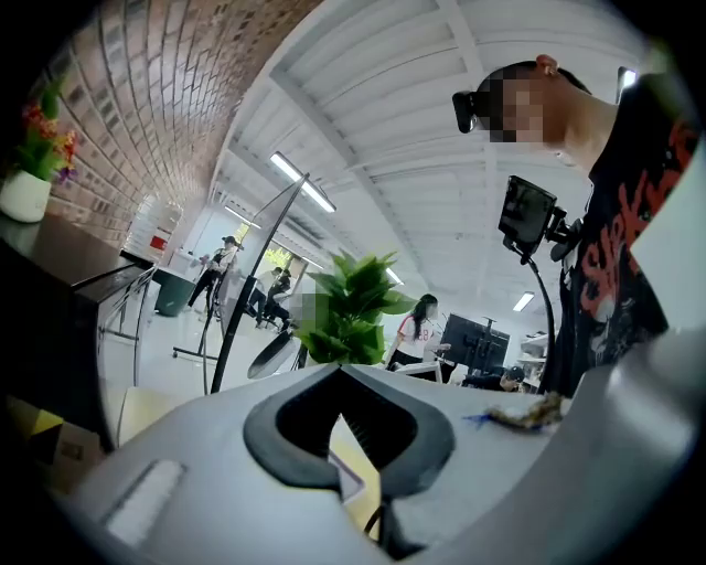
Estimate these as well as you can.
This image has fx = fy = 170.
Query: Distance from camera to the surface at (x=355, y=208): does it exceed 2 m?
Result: Yes
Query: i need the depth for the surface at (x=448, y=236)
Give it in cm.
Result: 255 cm
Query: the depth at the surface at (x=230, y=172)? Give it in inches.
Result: 112 in
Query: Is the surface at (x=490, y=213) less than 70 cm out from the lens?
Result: No
